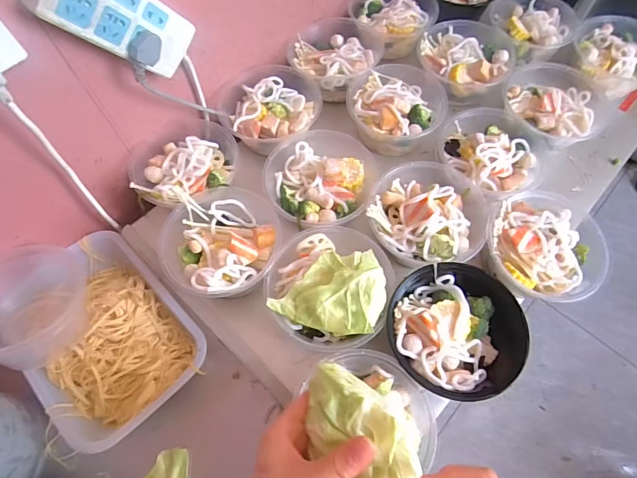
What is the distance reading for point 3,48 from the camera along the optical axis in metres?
0.393

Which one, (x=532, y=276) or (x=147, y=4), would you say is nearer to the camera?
(x=147, y=4)

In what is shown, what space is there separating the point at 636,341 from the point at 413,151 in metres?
1.331

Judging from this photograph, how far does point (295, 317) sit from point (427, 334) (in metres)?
0.162

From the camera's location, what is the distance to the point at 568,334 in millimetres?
1498

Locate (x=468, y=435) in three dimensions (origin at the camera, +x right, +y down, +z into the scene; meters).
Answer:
(0.529, 0.692, 1.365)

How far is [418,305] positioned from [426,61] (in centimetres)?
45.7

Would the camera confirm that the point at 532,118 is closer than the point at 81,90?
No

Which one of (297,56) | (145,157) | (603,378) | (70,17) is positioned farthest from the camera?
(603,378)

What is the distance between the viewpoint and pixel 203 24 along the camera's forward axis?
1.931 ft

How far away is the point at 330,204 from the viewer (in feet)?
1.883

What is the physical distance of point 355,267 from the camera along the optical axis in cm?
49.1

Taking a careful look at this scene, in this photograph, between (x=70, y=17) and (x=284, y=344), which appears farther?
(x=284, y=344)

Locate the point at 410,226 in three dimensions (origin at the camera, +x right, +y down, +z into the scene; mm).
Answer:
(130, -17, 550)

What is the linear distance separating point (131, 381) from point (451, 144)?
599 mm

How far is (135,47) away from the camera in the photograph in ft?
1.551

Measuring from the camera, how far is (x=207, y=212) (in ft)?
1.868

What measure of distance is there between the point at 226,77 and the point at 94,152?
0.780 ft

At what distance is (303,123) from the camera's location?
0.645 metres

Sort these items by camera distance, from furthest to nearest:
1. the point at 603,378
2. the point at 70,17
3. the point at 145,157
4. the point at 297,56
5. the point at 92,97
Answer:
the point at 603,378 > the point at 297,56 > the point at 145,157 > the point at 92,97 > the point at 70,17

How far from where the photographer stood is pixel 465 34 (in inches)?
29.74

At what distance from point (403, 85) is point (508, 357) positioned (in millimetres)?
473

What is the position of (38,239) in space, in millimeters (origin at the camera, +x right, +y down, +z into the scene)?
(-418, 0, 589)
